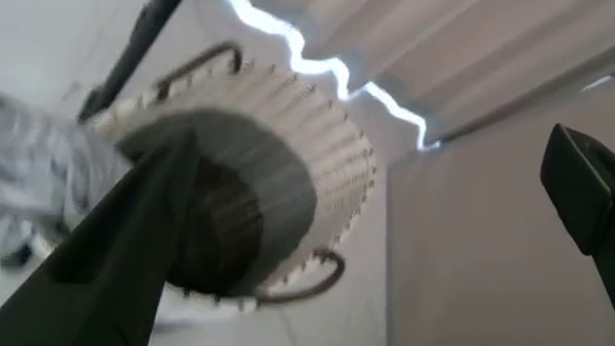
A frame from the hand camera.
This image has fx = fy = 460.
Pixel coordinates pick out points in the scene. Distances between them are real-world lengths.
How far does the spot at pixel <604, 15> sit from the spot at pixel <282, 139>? Close to 947 mm.
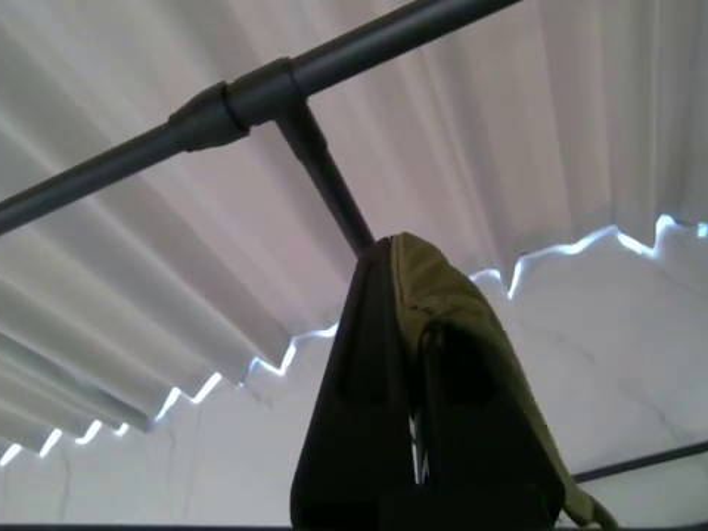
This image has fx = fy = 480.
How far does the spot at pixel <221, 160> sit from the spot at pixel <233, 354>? Close to 749 mm.
